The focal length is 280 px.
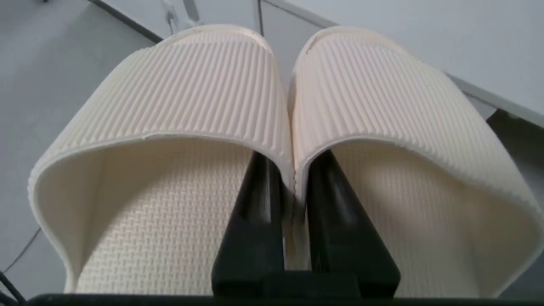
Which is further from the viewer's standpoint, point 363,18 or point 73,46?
point 73,46

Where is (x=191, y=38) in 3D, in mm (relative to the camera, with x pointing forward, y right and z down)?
(167, -47, -67)

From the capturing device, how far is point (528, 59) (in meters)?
0.259

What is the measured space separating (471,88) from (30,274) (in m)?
1.474

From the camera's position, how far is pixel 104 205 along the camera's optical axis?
5.04 inches

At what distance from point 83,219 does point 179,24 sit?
1.226 m

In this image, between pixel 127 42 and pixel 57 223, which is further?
pixel 127 42

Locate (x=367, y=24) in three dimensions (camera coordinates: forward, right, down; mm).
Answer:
(304, 106, -139)

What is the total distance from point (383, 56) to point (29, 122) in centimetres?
175.8

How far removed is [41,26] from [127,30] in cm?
55.3

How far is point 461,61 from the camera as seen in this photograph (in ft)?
0.881

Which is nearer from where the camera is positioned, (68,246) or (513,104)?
(68,246)

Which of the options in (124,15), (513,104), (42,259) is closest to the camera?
(513,104)

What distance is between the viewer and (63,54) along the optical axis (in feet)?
5.084

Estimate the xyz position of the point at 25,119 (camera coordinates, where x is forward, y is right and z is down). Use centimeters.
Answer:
(138.7, -121.7, -16.1)

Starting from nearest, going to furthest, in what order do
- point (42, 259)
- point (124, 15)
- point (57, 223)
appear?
point (57, 223)
point (42, 259)
point (124, 15)

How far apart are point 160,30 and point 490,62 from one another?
1.417 meters

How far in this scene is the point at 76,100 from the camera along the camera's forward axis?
140.7cm

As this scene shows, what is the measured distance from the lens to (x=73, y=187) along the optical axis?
0.117m

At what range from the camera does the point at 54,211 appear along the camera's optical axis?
0.362 ft

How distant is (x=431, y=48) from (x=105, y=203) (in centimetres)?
31.0

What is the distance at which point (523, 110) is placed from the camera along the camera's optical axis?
0.244 m

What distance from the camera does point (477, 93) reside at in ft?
0.851
